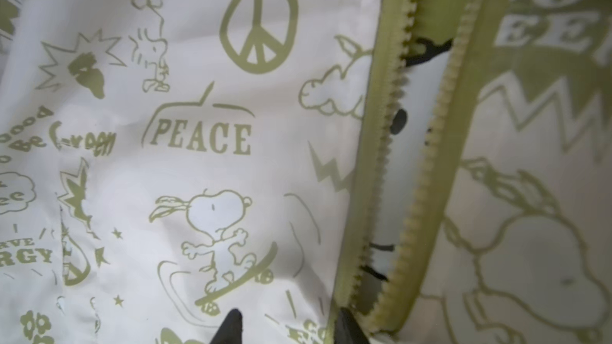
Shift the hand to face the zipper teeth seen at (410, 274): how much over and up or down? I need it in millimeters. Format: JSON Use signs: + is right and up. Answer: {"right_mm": 42, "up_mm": 19}
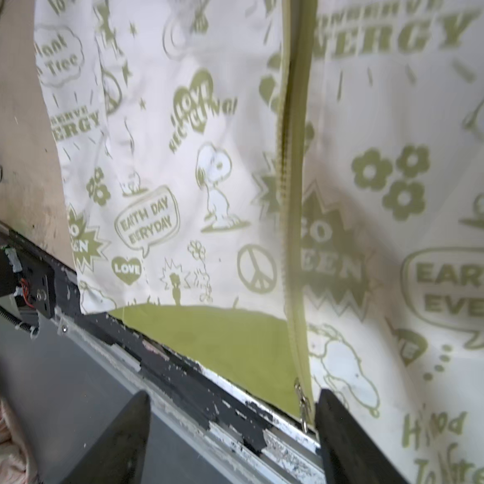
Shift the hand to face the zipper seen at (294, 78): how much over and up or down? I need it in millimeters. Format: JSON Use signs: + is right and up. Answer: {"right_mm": 30, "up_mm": 96}
